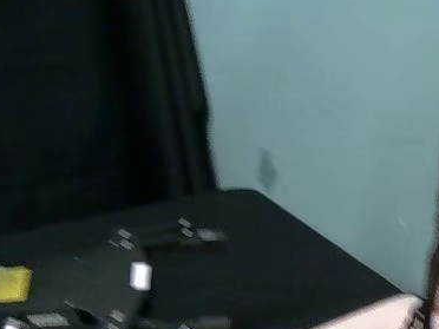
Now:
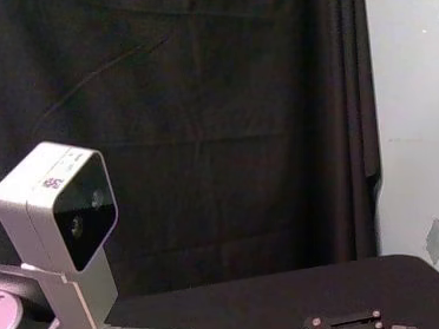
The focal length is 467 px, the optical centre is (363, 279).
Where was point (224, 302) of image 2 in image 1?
[44, 246]
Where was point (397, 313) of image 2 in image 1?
[231, 239]
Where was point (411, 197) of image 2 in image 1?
[240, 128]
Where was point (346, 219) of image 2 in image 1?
[178, 155]
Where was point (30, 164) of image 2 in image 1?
out of view
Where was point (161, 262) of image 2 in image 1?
out of view
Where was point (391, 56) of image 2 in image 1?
out of view
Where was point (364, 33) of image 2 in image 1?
out of view
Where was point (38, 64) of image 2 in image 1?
out of view
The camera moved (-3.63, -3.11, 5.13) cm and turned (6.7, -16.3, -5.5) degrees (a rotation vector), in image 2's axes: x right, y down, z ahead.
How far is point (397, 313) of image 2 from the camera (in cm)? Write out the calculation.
In image 1: (231, 239)
Lens distortion: small
Corrected for the turn = (231, 239) rotated by (-6.7, 16.3, 5.5) degrees = (369, 289)
Disparity in x = 369 - 397 = -28 px
Pixels from centre = 369 - 363 = 6 px
Depth = (focal length · move right - pixels from centre · move ahead) / disparity = (467 · (-3.63) - 6 · 5.13) / (-28) = (-1695.21 - 30.78) / (-28) = -1725.99 / (-28) = 61.6 cm
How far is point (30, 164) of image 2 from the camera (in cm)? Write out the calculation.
In image 1: out of view, so can't triangulate
Depth ≈ 18.0 cm
